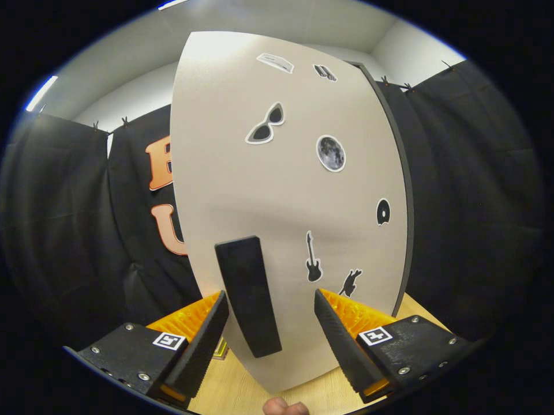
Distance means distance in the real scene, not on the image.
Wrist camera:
The segment joining the point at (125, 167) and the point at (123, 146) has a length of sixteen centimetres.
From the viewpoint, the point at (164, 204) is farther than the point at (197, 323) by approximately sixty-six centimetres.
The distance from the camera to the point at (125, 167) is seventy-six centimetres.
The range from the camera to the point at (123, 146) is seventy-six centimetres.
The camera is separated from the point at (186, 269) by seventy-six centimetres.
distance from the point at (197, 323) to the point at (186, 269) is roughly eighty-one centimetres
As the crow flies, the point at (130, 139) to the point at (412, 297) is one hundred eighty-eight centimetres.
